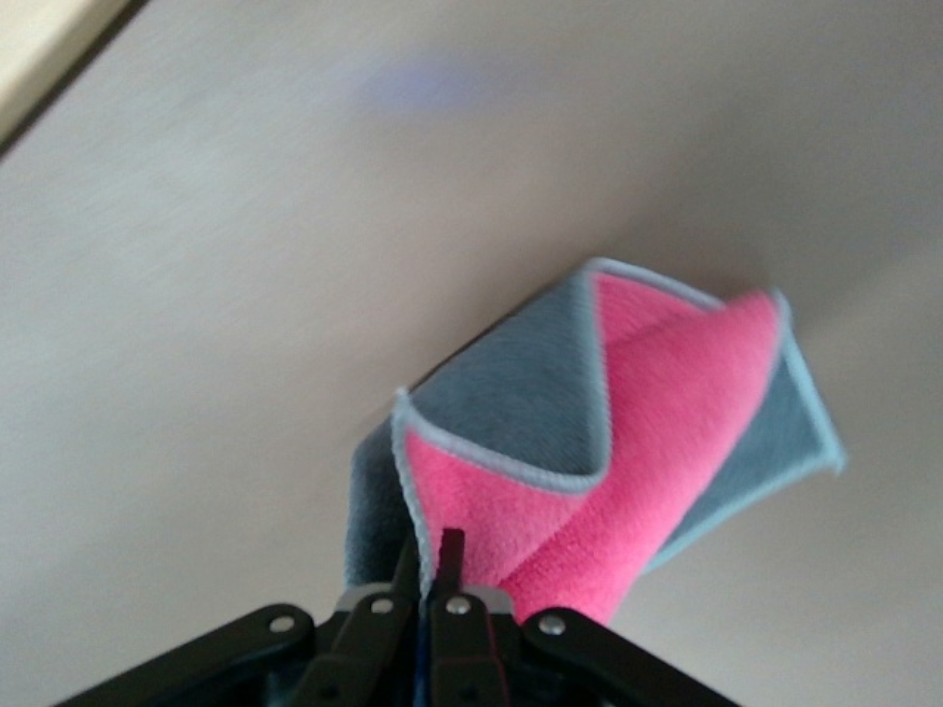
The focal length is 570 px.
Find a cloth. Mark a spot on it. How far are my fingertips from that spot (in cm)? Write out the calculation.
Where the fingertips would meet: at (437, 563), depth: about 16.4 cm
Cloth: at (634, 405), depth: about 19.0 cm
Ahead = object depth - fingertip depth = 19.0 - 16.4 = 2.6 cm
Right of the fingertips: about 6.4 cm
Down from the fingertips: about -4.3 cm
Straight-line distance = sqrt(ahead^2 + right^2 + down^2) = sqrt(2.6^2 + 6.4^2 + (-4.3)^2) = 8.1 cm
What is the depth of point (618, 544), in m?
0.178
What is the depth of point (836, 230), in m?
0.199
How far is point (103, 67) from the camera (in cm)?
16.6
